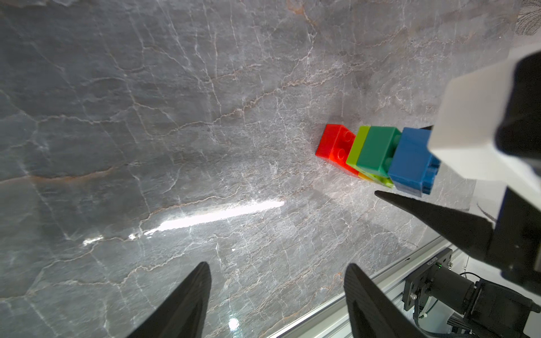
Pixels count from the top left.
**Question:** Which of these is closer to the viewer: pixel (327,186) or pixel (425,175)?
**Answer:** Pixel (425,175)

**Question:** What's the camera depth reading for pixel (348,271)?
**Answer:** Around 9.0 cm

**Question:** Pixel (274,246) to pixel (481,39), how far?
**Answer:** Around 50.0 cm

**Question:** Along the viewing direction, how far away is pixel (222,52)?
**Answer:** Around 12.4 cm

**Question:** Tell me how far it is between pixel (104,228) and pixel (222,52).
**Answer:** Around 12.4 cm

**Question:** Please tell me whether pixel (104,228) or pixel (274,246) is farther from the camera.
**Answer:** Pixel (274,246)

